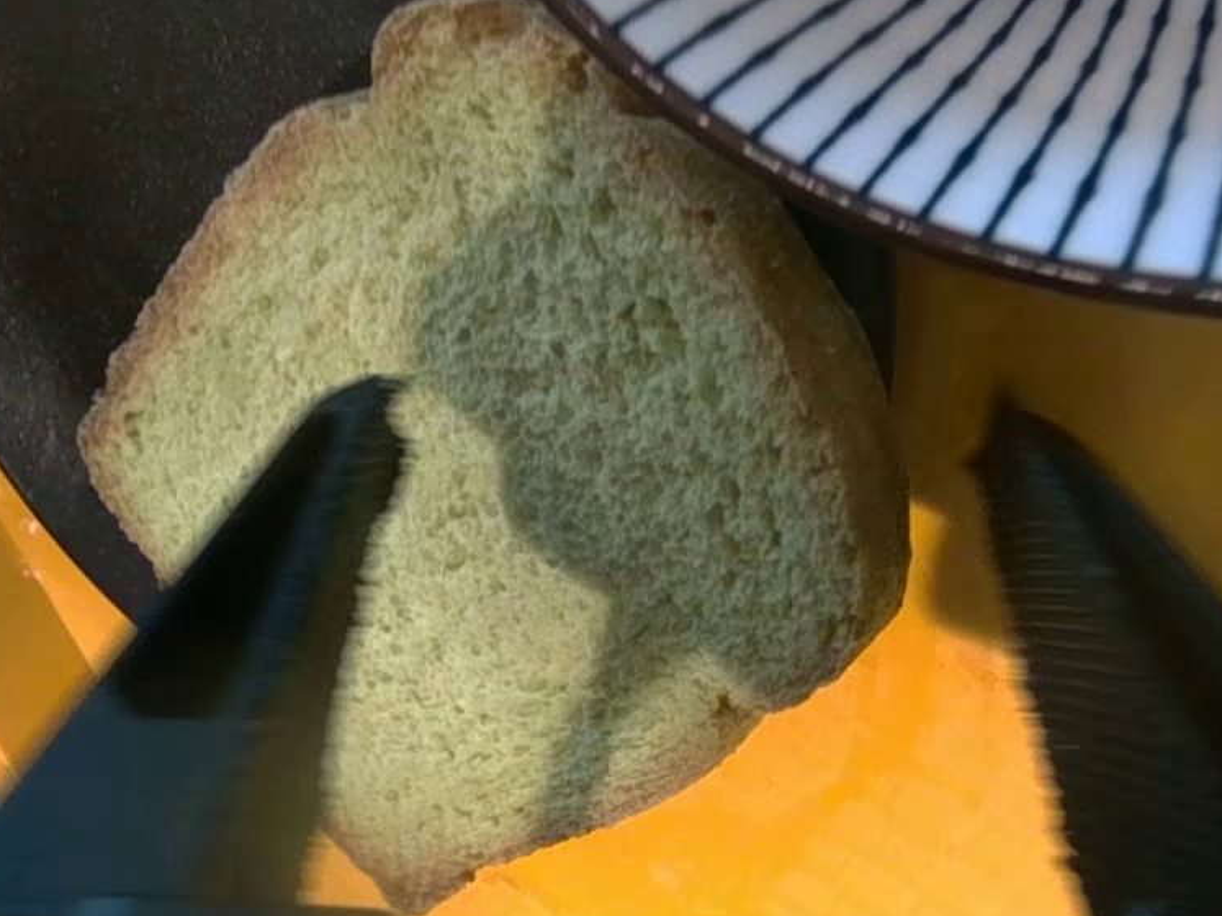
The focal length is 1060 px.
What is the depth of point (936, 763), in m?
0.16
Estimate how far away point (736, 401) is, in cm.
11.2
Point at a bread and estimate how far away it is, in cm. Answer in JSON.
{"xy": [476, 236], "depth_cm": 12.7}
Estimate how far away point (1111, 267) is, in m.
0.06
